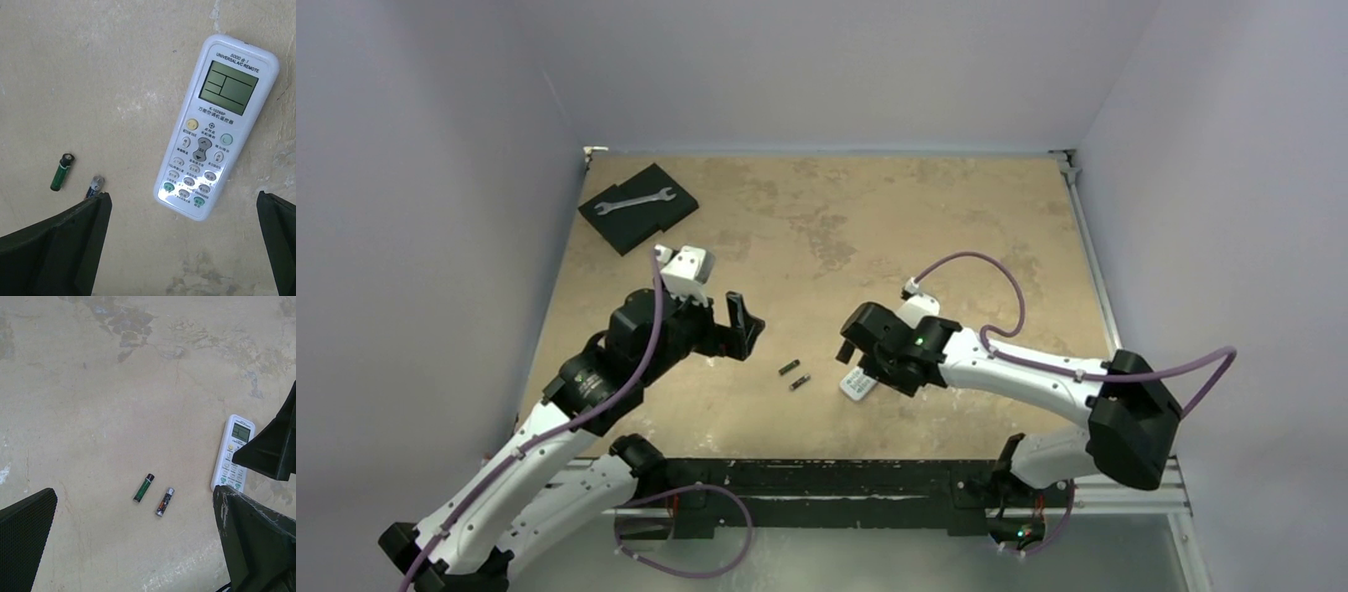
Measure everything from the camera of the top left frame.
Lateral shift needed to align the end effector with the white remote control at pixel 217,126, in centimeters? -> right: 2.2 centimeters
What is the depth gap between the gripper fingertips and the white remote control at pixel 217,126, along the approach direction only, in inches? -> 2.0 inches
